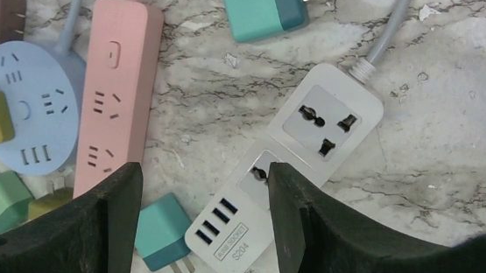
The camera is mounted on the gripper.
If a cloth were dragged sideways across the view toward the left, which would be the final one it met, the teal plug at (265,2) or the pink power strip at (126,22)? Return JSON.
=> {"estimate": "the pink power strip"}
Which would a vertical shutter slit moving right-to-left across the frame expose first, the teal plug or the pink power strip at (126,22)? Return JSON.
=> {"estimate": "the teal plug"}
